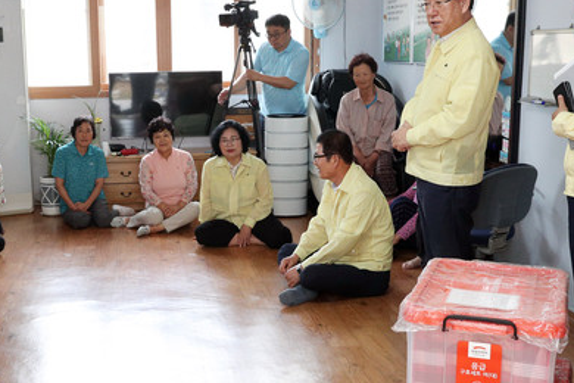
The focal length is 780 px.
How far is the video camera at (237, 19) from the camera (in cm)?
606.2
